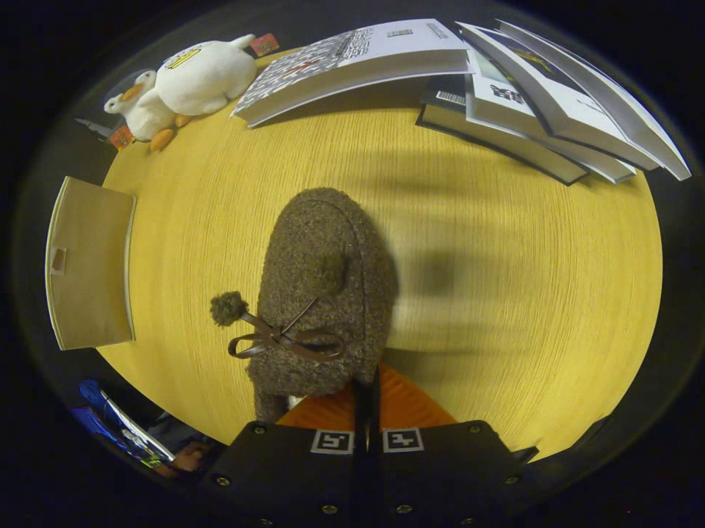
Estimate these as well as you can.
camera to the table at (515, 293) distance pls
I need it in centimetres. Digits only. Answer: 16.1
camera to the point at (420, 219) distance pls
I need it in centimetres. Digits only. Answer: 18.2
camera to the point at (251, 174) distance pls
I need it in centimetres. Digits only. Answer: 21.7
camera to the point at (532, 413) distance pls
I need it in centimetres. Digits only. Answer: 14.0
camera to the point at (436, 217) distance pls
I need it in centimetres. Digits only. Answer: 18.0
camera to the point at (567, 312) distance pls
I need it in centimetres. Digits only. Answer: 14.8
